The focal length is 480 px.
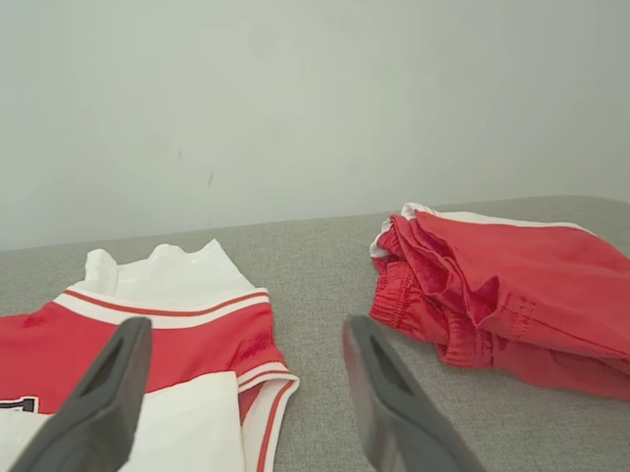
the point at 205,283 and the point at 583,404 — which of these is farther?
the point at 205,283

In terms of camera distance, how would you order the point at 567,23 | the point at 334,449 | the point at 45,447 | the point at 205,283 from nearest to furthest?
1. the point at 45,447
2. the point at 334,449
3. the point at 205,283
4. the point at 567,23

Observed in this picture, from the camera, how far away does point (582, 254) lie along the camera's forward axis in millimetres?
325

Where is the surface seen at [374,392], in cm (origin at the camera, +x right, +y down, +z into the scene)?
(1.0, 2.7, 8.3)

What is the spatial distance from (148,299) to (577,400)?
26.0cm

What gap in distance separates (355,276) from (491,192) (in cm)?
33.6

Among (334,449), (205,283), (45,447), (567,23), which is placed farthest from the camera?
(567,23)

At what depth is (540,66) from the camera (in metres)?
0.56

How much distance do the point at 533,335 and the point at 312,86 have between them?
398mm

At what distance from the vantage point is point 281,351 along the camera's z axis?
27.9 centimetres

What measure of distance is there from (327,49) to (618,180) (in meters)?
0.39

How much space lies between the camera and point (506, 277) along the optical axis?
9.22 inches

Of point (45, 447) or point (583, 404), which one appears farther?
point (583, 404)

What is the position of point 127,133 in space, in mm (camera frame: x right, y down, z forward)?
(-220, -121, 556)

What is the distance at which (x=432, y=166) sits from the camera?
23.56 inches

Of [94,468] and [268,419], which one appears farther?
[268,419]

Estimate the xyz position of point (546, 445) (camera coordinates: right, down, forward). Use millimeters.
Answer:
(106, 97, 225)

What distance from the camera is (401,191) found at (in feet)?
2.00

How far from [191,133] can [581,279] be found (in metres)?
0.43

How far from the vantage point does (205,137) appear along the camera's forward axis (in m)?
0.56

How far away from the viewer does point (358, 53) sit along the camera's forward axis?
1.758 ft

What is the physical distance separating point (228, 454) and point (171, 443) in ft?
0.09

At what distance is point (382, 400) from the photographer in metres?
0.08
